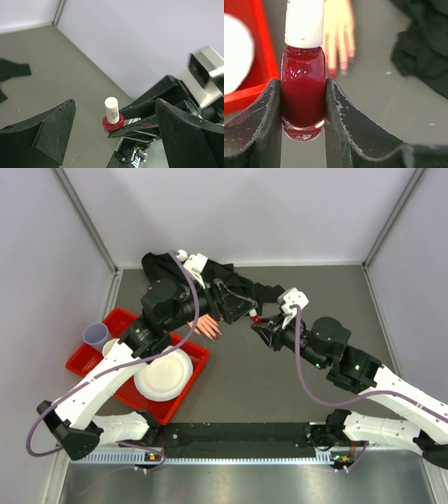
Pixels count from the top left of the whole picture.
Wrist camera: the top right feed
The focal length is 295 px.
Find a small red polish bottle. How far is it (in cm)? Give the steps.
Pixel: (303, 80)
Endpoints: (285, 38), (322, 39)
Apparent size = √((322 - 285)² + (39 - 38)²) = 37 px
Real size ≈ 1.6 cm
Distance from the camera = focal length × real size / apparent size = 295 × 1.6 / 37 = 12.8 cm
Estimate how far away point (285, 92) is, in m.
0.122
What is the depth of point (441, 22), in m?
0.511
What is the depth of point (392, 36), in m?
0.584
